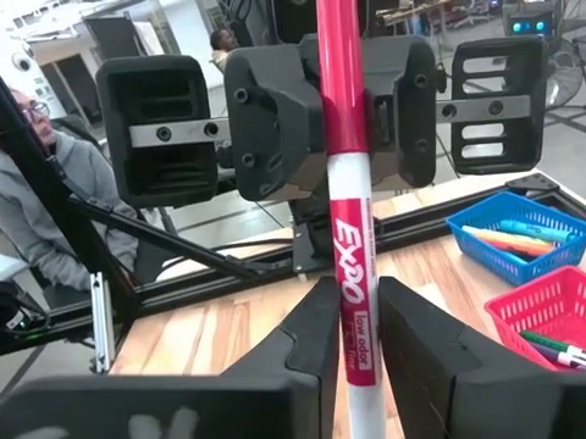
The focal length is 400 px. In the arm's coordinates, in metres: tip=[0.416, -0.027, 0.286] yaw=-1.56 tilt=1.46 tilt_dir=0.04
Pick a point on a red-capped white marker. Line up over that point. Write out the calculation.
Red-capped white marker: at (342, 183)
Spot straight below the gripper: (356, 288)
Gap right in the image ≈ 0.002 m
Gap up in the image ≈ 0.006 m
Image right, in the arm's axes = (cos(yaw), sin(yaw)) = (cos(-1.56), sin(-1.56)) = (0.011, -1.000)
Image up, in the arm's axes = (-sin(yaw), cos(yaw)) = (1.000, 0.011)
Move = gap right × image right + gap up × image up = 0.002 × (0.011, -1.000) + 0.006 × (1.000, 0.011) = (0.006, -0.002) m
Goal = tip + move = (0.416, -0.027) + (0.006, -0.002) = (0.422, -0.029) m
Length of the move = √(0.006² + (-0.002)²) = 0.006 m
Lined up before the move (within 0.02 m)? 0.006 < 0.02, so yes
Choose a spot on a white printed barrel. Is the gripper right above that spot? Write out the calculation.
White printed barrel: at (354, 293)
Spot straight below the gripper: (356, 288)
Gap right in the image ≈ 0.000 m
Gap up in the image ≈ -0.007 m
Image right, in the arm's axes = (cos(yaw), sin(yaw)) = (cos(-1.56), sin(-1.56)) = (0.011, -1.000)
Image up, in the arm's axes = (-sin(yaw), cos(yaw)) = (1.000, 0.011)
Move = gap right × image right + gap up × image up = 0.000 × (0.011, -1.000) + (-0.007) × (1.000, 0.011) = (-0.007, 0.000) m
Goal = tip + move = (0.416, -0.027) + (-0.007, 0.000) = (0.409, -0.027) m
Length of the move = √((-0.007)² + 0.000²) = 0.007 m
Lined up (within 0.02 m)? 0.007 < 0.02, so yes
